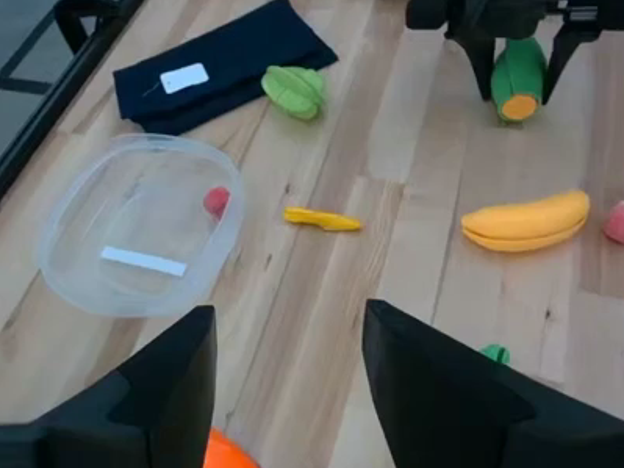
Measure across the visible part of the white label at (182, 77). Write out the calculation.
Real size ~ 5.0 cm
Edge pixels: (163, 84), (205, 70)
Size in the image = sqrt((205 - 163)**2 + (84 - 70)**2) = 44 px
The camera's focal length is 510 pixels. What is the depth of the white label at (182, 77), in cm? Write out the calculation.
Distance from the camera = focal length * real size / size in the image = 510 * 5.0 / 44 = 58.0 cm
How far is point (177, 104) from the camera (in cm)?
55.5
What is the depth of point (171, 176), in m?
0.512
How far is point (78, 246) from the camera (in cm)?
48.7
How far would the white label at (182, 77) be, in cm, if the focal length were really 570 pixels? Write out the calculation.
Distance from the camera = focal length * real size / size in the image = 570 * 5.0 / 44 = 64.8 cm
